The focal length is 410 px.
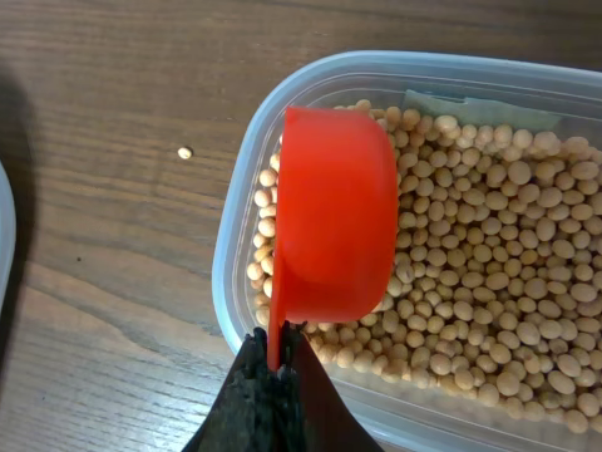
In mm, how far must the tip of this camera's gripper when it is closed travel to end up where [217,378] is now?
118

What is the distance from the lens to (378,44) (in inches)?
8.19

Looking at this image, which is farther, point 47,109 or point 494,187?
point 47,109

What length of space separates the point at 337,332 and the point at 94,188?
15.7 cm

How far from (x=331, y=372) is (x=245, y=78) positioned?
154 millimetres

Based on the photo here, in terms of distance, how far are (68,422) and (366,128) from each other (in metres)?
0.217

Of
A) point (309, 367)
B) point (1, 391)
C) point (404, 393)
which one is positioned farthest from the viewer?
point (1, 391)

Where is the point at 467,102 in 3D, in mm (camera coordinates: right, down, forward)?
(54, -41, 139)

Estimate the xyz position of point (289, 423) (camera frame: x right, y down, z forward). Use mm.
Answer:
(-2, 31, 64)

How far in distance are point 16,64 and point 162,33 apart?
96 millimetres

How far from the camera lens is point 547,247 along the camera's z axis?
148 mm

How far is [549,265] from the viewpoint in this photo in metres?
0.148

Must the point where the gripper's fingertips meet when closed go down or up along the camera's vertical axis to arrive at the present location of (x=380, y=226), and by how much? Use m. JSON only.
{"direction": "up", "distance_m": 0.034}

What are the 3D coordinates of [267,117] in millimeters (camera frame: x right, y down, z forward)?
(-11, -36, 135)

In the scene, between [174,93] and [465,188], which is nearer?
[465,188]

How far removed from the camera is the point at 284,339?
8.9 centimetres

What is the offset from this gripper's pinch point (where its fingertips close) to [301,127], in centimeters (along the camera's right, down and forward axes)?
(0.9, -5.9, 0.8)

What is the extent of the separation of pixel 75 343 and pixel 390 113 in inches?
7.71

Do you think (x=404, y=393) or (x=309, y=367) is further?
(x=404, y=393)

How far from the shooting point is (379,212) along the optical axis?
0.095 metres

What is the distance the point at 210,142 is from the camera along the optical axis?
21.3cm

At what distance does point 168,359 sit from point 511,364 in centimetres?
15.3

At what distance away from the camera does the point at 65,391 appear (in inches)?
8.20

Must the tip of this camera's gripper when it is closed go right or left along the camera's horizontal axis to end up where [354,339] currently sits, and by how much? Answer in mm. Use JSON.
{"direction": "right", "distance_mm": 28}

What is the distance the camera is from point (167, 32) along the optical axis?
0.222m

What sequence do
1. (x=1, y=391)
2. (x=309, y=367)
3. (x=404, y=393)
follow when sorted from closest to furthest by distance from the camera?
(x=309, y=367) → (x=404, y=393) → (x=1, y=391)

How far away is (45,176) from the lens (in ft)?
0.727
